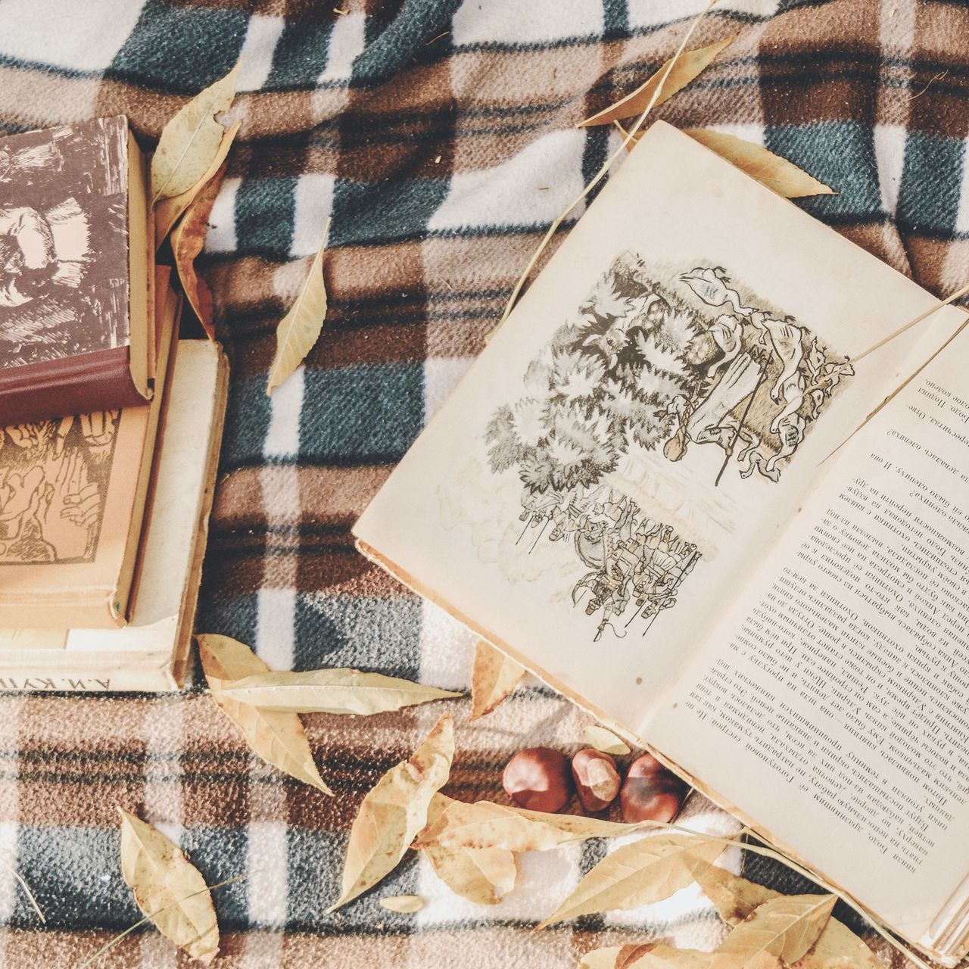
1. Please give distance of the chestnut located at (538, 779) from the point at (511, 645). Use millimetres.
60
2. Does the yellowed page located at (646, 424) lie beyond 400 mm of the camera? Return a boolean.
true
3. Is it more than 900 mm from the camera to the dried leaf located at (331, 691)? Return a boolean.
false
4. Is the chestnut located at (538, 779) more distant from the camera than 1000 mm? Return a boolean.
false
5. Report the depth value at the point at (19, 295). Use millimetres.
590
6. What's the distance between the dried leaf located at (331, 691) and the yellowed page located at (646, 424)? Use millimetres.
177
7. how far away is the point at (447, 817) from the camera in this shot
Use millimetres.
611
